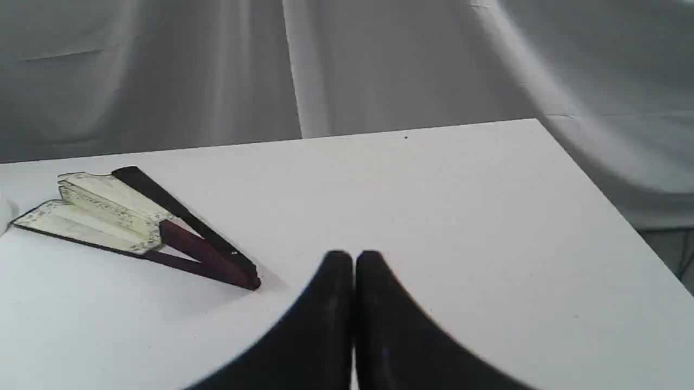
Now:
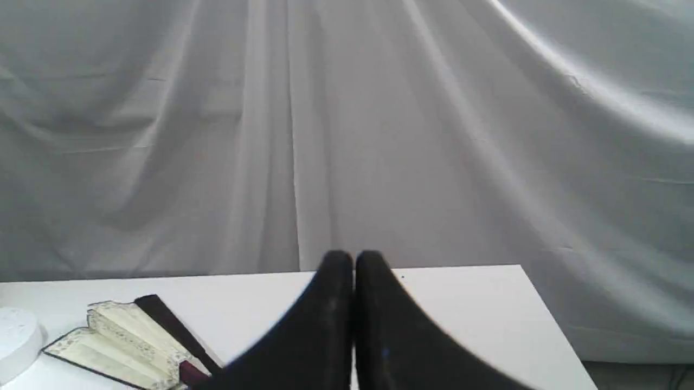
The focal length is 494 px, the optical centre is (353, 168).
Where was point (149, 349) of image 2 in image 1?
[127, 212]
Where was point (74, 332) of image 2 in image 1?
[45, 205]
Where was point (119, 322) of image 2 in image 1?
[92, 190]
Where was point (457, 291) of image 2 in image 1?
[468, 147]
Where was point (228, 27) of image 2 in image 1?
out of view
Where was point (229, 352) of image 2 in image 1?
[217, 215]
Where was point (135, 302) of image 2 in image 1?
[113, 174]
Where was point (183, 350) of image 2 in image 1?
[164, 211]
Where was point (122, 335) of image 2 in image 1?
[97, 201]
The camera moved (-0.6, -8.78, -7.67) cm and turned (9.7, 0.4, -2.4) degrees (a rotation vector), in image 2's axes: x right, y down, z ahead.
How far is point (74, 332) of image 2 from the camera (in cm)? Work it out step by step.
Match in image 1: (45, 205)
Lens distortion: small
Without the rotation = (45, 205) rotated by (-9.7, -0.4, 2.4) degrees = (29, 278)
Disparity in y = 278 - 332 = -54 px
Pixels from centre = 278 - 168 = 110 px
Depth = (focal length * move down - pixels from centre * move ahead) / disparity = (494 * (-8.78) - 110 * (-7.67)) / (-54) = (-4337.32 - (-843.7)) / (-54) = -3493.62 / (-54) = 64.7 cm
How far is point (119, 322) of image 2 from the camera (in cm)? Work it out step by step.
Match in image 1: (92, 190)
Lens distortion: small
Without the rotation = (92, 190) rotated by (-9.7, -0.4, 2.4) degrees = (80, 264)
Disparity in y = 264 - 322 = -58 px
Pixels from centre = 264 - 168 = 96 px
Depth = (focal length * move down - pixels from centre * move ahead) / disparity = (494 * (-8.78) - 96 * (-7.67)) / (-58) = (-4337.32 - (-736.32)) / (-58) = -3601 / (-58) = 62.1 cm
